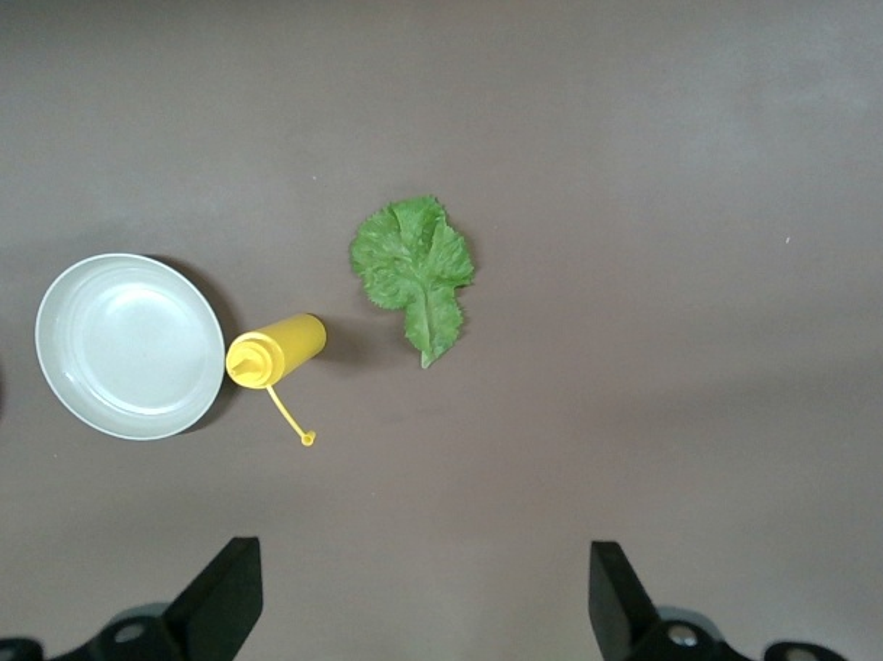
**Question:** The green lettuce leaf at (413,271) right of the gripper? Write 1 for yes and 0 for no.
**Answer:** 0

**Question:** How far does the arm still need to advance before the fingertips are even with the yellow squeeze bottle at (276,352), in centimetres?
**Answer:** 31.4

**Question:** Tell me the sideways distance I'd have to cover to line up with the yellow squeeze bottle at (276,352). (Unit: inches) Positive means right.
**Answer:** -5.8

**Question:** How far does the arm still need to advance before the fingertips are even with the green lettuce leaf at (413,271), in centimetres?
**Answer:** 42.2

